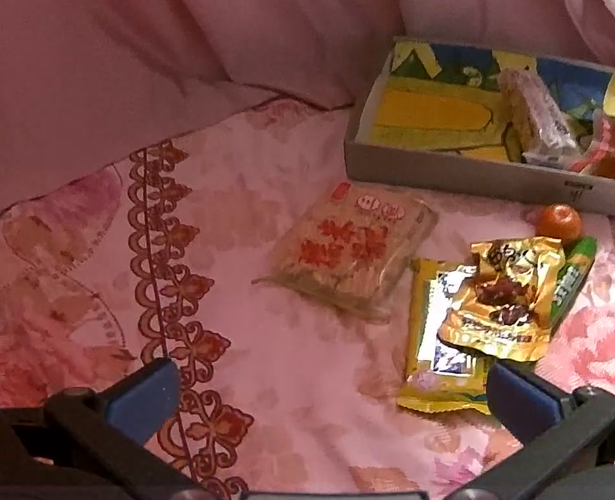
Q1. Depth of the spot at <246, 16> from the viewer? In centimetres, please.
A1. 46.5 centimeters

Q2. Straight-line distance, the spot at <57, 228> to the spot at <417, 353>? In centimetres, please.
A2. 27.0 centimeters

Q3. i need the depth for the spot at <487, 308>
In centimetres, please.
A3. 26.3 centimeters

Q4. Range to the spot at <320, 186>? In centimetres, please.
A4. 37.4 centimeters

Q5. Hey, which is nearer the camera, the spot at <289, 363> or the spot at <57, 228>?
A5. The spot at <289, 363>

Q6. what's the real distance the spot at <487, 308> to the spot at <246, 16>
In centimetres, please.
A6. 38.6 centimeters

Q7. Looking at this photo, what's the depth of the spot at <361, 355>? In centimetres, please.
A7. 26.2 centimeters

